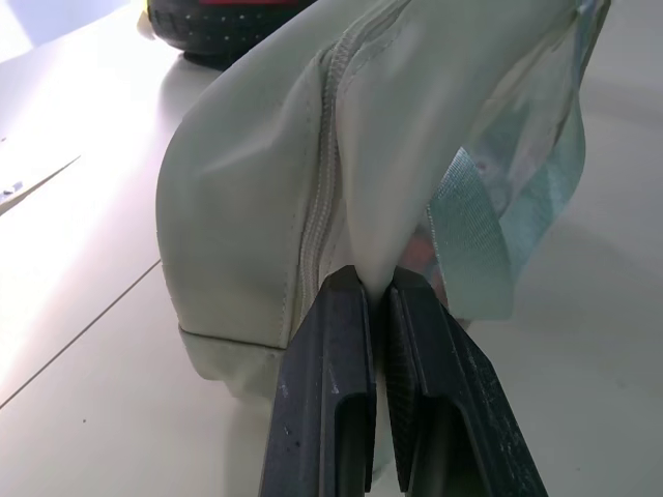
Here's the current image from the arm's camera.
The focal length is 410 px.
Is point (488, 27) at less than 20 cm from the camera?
Yes
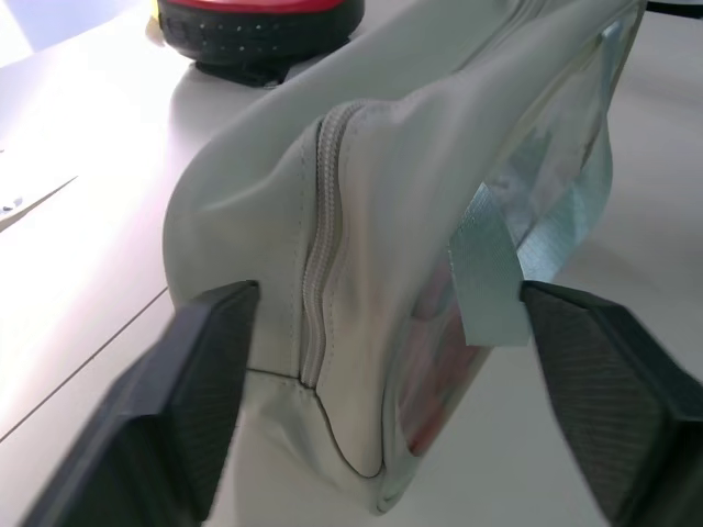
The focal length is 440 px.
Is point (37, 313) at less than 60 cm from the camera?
Yes
